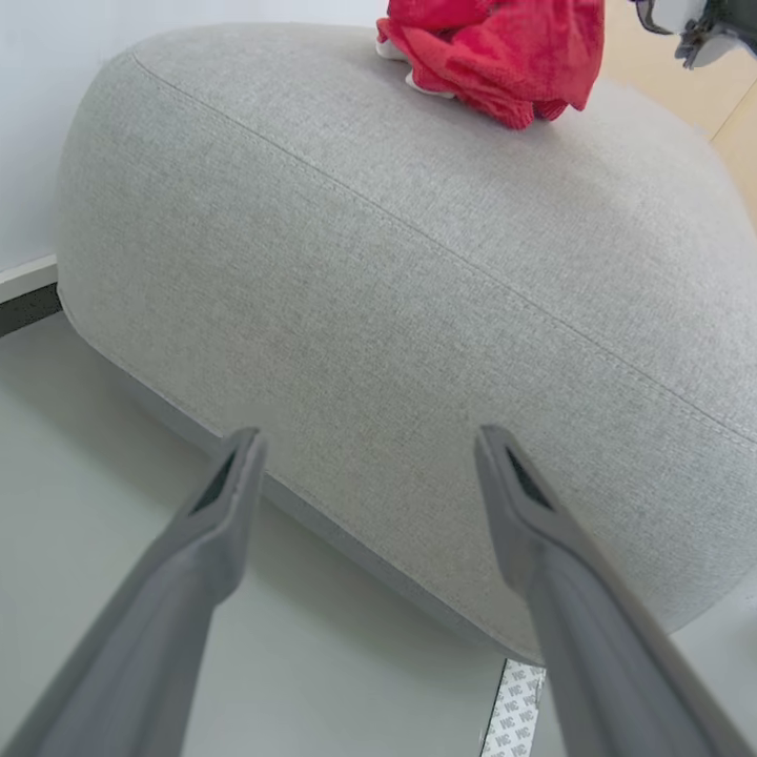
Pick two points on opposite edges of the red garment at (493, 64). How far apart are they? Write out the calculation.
Actual size: about 12.5 cm
Endpoints: (410, 64), (600, 64)
Size in pixels = 600 - 410 = 190 px
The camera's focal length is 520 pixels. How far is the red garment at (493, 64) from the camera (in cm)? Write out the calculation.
Depth = focal length * actual size / size in pixels = 520 * 12.5 / 190 = 34.2 cm
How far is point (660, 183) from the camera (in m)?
0.400
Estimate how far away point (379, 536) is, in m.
0.372
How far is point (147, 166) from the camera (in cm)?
32.2
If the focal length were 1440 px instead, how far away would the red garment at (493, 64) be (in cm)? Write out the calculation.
Depth = focal length * actual size / size in pixels = 1440 * 12.5 / 190 = 94.7 cm
